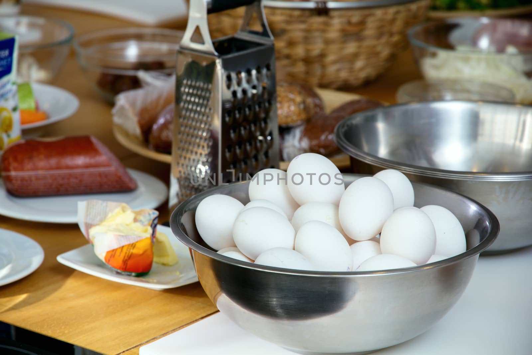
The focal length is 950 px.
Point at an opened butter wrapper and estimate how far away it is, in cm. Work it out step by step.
Location: (119, 235)
Endpoints: (78, 202), (152, 262)
Size in pixels = √((152 − 78)² + (262 − 202)²) = 95 px
Real size ≈ 9.8 cm
Depth = focal length × real size / size in pixels = 950 × 9.8 / 95 = 98.0 cm
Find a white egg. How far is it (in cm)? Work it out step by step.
Location: (365, 208)
Endpoints: (352, 238), (377, 179)
Size in pixels = √((377 − 352)² + (238 − 179)²) = 64 px
Real size ≈ 5.8 cm
Depth = focal length × real size / size in pixels = 950 × 5.8 / 64 = 86.1 cm
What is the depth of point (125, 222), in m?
0.99
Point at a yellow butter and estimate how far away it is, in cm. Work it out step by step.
Location: (121, 224)
Endpoints: (89, 229), (149, 226)
Size in pixels = √((149 − 89)² + (229 − 226)²) = 60 px
Real size ≈ 6.3 cm
Depth = focal length × real size / size in pixels = 950 × 6.3 / 60 = 99.8 cm
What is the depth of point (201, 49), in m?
1.02
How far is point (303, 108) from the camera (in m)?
1.27
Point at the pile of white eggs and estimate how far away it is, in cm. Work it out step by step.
Location: (329, 221)
Endpoints: (195, 215), (461, 228)
Size in pixels = √((461 − 195)² + (228 − 215)²) = 266 px
Real size ≈ 24.1 cm
Depth = focal length × real size / size in pixels = 950 × 24.1 / 266 = 86.1 cm
